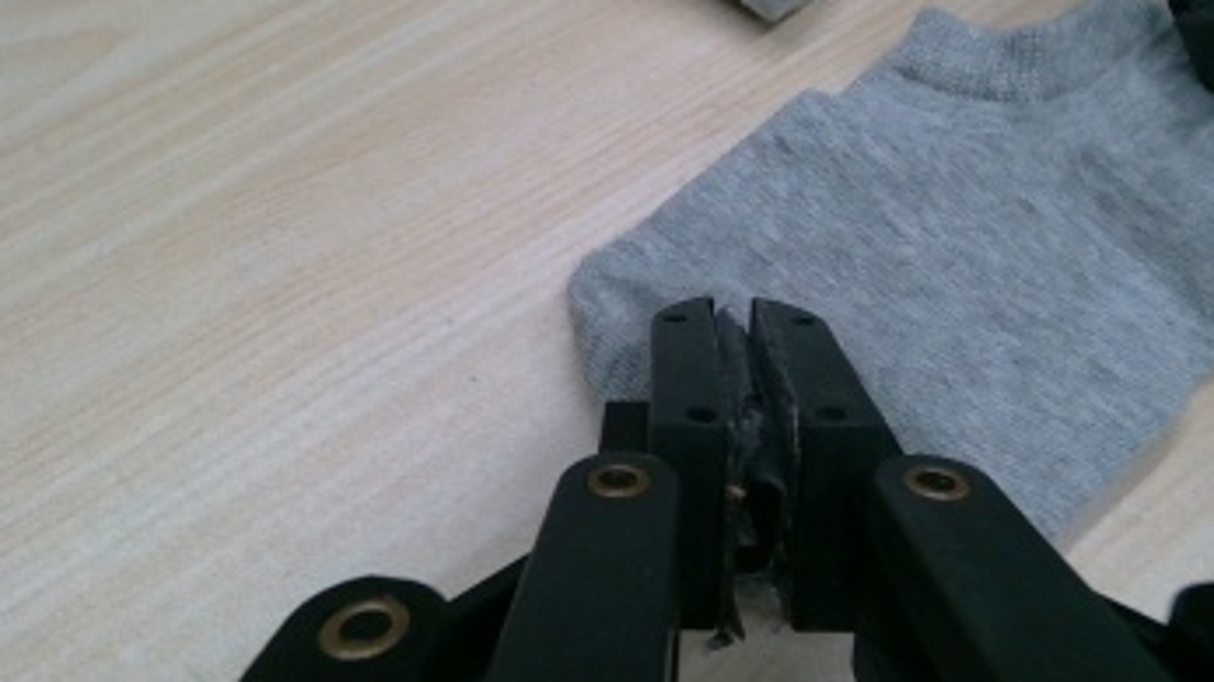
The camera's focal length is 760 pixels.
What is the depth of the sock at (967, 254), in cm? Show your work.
Real size ≈ 8.1 cm
Edges: (823, 94), (1142, 447)
Size in pixels = sqrt((1142 - 823)^2 + (447 - 94)^2) = 476 px
Depth = focal length * real size / size in pixels = 760 * 8.1 / 476 = 12.9 cm
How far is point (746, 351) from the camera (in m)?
0.10
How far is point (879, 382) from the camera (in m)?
0.10
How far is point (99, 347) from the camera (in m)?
0.12
